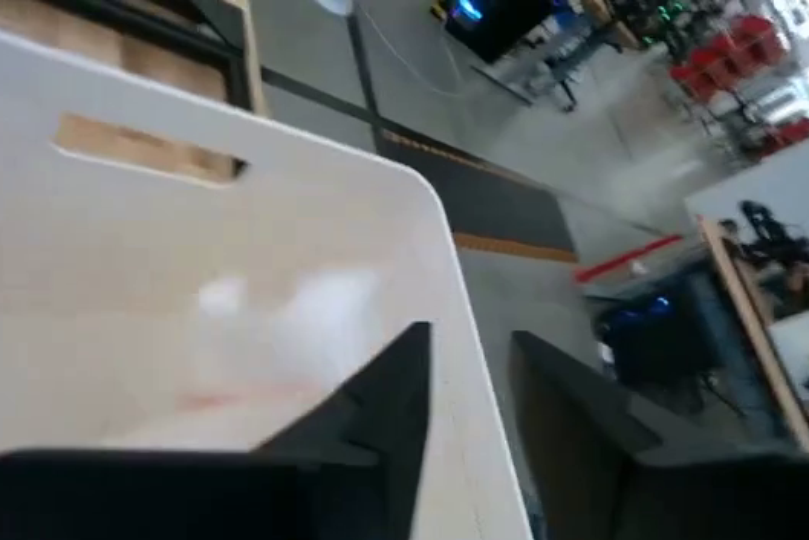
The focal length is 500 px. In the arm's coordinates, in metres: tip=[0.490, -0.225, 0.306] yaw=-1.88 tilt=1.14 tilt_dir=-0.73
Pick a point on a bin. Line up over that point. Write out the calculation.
Bin: at (159, 230)
Spot straight below the gripper: (97, 520)
Gap right in the image ~ -0.041 m (measured parallel to the ground, though from here the point appears right of the landing spot)
Gap up in the image ~ 0.128 m
Image right, in the arm's axes = (cos(yaw), sin(yaw)) = (cos(-1.88), sin(-1.88)) = (-0.304, -0.953)
Image up, in the arm's axes = (-sin(yaw), cos(yaw)) = (0.953, -0.304)
Move = gap right * image right + gap up * image up = -0.041 * (-0.304, -0.953) + 0.128 * (0.953, -0.304) = (0.134, 0.000) m
Target = tip + move = (0.490, -0.225) + (0.134, 0.000) = (0.624, -0.225) m
Length of the move = sqrt(0.134**2 + 0.000**2) = 0.134 m
Lined up already (within 0.02 m)? 0.134 >= 0.02, so no
